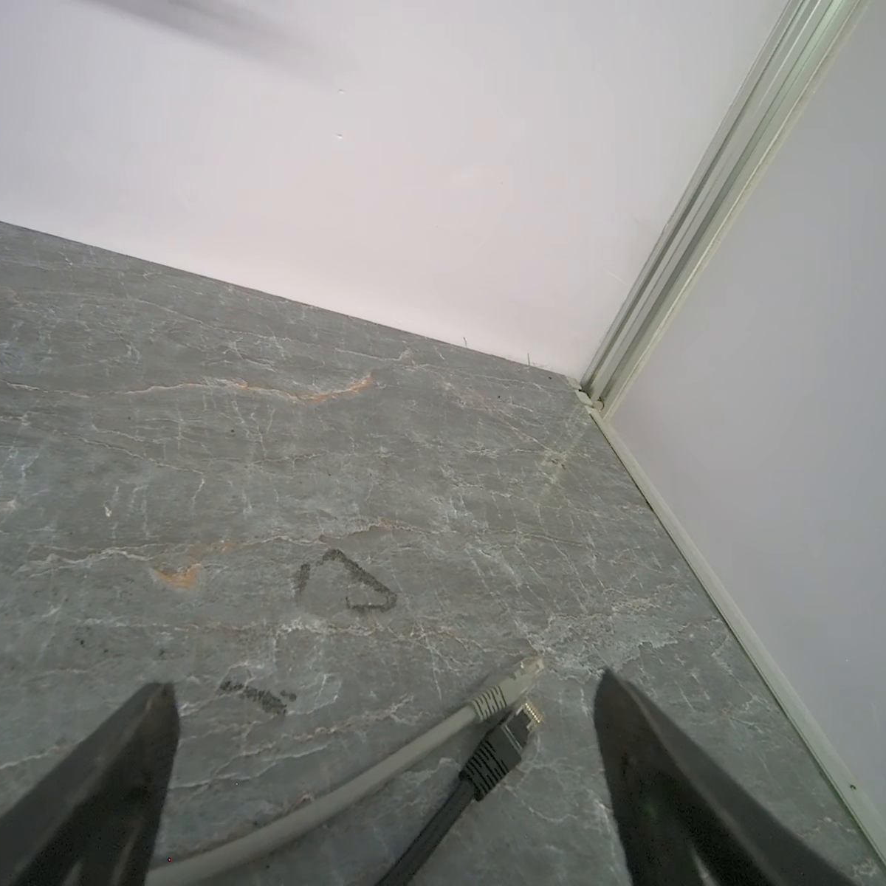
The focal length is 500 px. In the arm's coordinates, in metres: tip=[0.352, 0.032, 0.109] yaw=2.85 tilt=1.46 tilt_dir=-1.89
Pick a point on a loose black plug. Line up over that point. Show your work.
Loose black plug: at (502, 747)
Spot straight below the gripper: below the picture
Offset right in the picture ≈ 0.072 m
Offset up in the picture ≈ 0.043 m
Picture right, in the arm's axes = (cos(yaw), sin(yaw)) = (cos(2.85), sin(2.85)) = (-0.958, 0.287)
Picture up, in the arm's axes = (-sin(yaw), cos(yaw)) = (-0.287, -0.958)
Move = offset right * picture right + offset up * picture up = 0.072 * (-0.958, 0.287) + 0.043 * (-0.287, -0.958) = (-0.081, -0.021) m
New position = tip + move = (0.352, 0.032) + (-0.081, -0.021) = (0.271, 0.011) m
Distance to move = sqrt((-0.081)^2 + (-0.021)^2) = 0.084 m
Already lined up (within 0.02 m)? 0.084 >= 0.02, so no
